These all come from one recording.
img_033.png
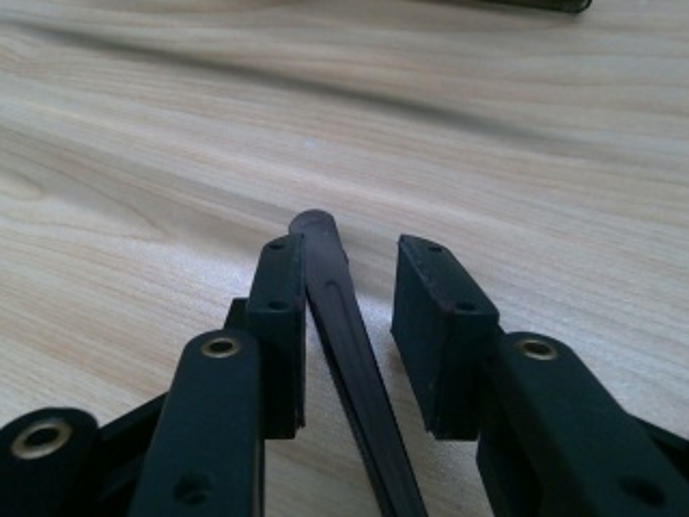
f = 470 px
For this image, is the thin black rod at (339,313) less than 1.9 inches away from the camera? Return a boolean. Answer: False
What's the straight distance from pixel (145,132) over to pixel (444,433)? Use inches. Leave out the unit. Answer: 5.4
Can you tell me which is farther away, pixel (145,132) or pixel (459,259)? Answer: pixel (145,132)
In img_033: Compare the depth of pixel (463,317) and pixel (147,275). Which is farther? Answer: pixel (147,275)
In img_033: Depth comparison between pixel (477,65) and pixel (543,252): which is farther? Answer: pixel (477,65)
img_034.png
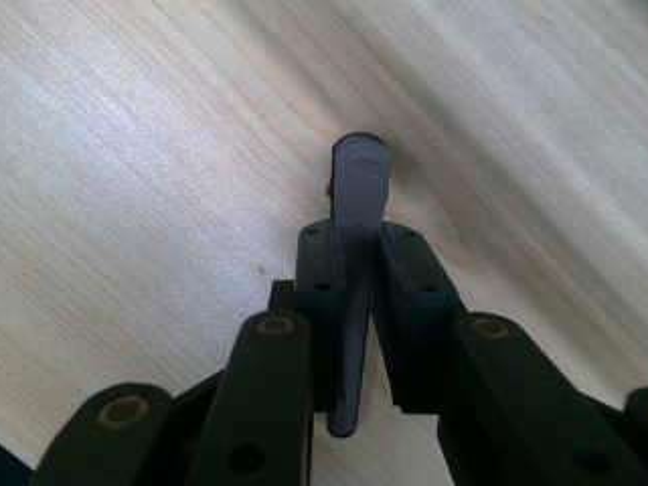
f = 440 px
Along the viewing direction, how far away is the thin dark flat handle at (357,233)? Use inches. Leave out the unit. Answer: 3.7
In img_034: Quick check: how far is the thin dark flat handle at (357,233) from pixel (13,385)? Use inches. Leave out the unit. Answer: 4.4
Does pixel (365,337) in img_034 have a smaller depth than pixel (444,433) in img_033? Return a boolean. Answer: False
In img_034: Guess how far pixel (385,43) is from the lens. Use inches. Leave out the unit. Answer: 4.2
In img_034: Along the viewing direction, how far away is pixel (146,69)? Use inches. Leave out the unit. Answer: 4.3
